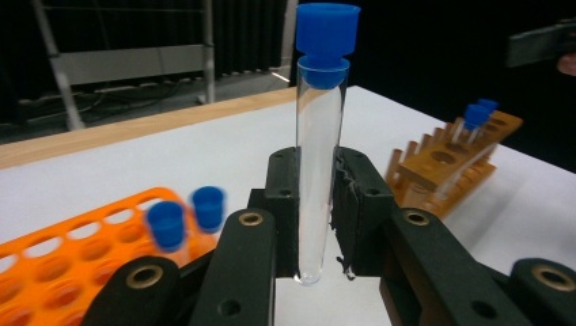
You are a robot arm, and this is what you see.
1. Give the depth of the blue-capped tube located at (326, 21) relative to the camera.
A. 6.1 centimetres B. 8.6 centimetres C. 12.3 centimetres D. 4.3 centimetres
A
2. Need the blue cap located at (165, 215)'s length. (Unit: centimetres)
2.2 centimetres
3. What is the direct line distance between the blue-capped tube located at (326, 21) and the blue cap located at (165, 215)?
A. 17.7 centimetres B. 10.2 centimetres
B
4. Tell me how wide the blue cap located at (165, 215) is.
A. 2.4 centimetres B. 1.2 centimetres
B
